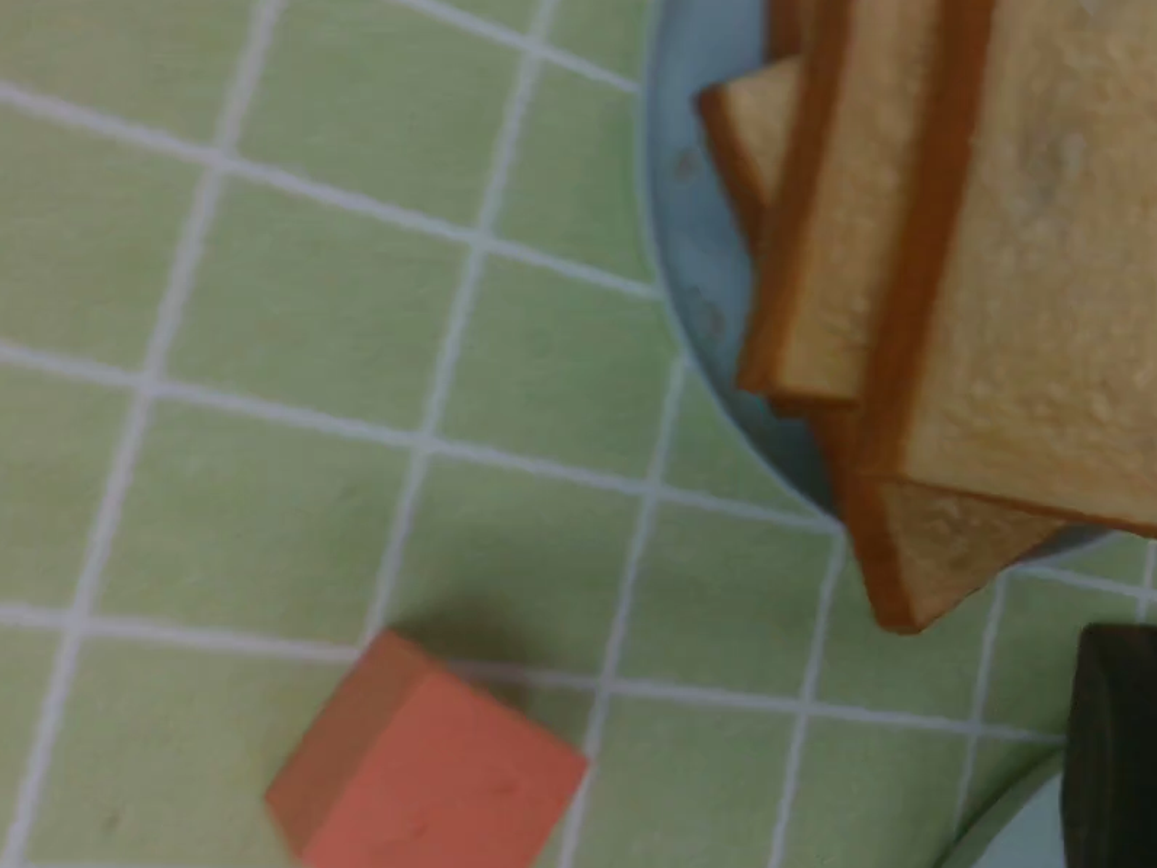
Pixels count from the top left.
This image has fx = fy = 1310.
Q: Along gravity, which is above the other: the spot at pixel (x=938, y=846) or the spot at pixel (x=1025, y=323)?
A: The spot at pixel (x=1025, y=323)
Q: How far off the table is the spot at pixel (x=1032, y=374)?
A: 2.7 inches
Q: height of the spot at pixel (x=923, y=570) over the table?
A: 1.5 inches
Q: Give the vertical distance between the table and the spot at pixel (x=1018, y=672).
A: 0.0 inches
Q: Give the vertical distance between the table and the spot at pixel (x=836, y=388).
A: 2.1 inches
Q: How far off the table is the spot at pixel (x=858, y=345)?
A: 2.1 inches
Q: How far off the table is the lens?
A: 10.0 inches
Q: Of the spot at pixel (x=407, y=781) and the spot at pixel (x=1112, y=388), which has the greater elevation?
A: The spot at pixel (x=1112, y=388)
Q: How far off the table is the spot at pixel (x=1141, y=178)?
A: 2.7 inches
